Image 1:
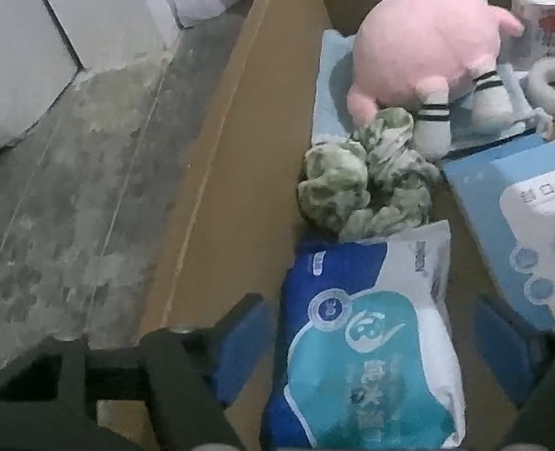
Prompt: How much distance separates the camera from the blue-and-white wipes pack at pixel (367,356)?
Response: ~195 mm

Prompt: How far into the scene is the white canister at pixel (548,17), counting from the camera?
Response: ~288 mm

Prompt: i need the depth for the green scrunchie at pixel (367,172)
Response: ~285 mm

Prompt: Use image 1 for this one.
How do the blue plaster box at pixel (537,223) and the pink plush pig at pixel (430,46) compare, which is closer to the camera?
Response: the blue plaster box

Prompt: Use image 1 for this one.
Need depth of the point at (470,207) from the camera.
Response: ~249 mm

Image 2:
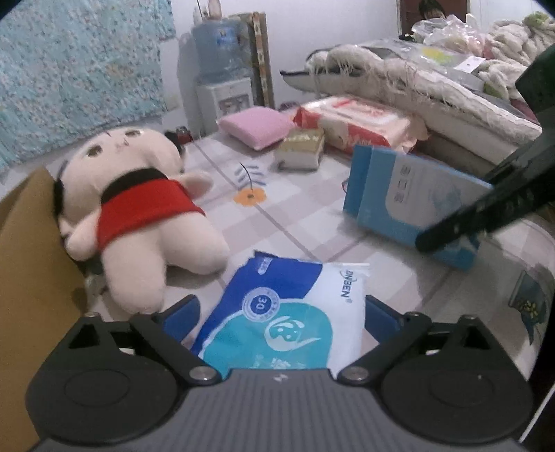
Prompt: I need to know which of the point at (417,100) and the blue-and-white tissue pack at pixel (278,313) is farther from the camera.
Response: the point at (417,100)

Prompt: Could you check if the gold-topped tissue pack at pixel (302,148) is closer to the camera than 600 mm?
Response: yes

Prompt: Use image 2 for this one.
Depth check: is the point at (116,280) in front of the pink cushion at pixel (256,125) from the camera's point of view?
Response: yes

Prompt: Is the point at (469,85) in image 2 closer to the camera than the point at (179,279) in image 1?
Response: no

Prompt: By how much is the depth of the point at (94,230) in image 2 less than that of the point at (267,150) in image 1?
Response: 70 mm

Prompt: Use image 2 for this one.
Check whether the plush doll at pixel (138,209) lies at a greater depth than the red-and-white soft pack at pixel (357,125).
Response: no

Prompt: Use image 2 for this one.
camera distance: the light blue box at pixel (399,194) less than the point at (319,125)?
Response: yes

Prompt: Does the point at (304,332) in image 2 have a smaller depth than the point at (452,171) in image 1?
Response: yes

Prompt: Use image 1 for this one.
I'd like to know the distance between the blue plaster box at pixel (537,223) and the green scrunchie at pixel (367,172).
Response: ~96 mm

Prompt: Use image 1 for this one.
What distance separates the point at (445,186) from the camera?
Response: ~279 mm

